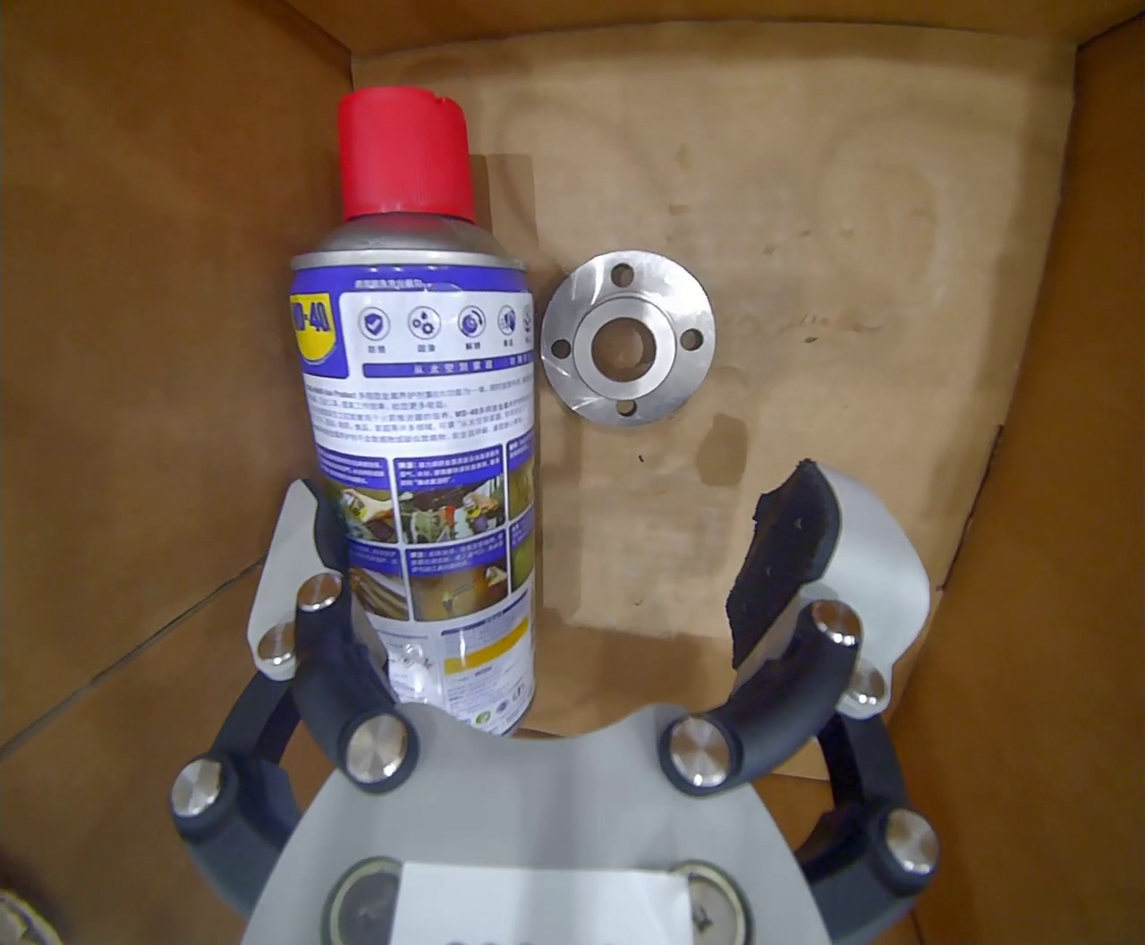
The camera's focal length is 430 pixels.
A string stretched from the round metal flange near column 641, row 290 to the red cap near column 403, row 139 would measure 7 cm.
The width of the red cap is 3 cm.
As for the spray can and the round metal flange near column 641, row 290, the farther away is the round metal flange.
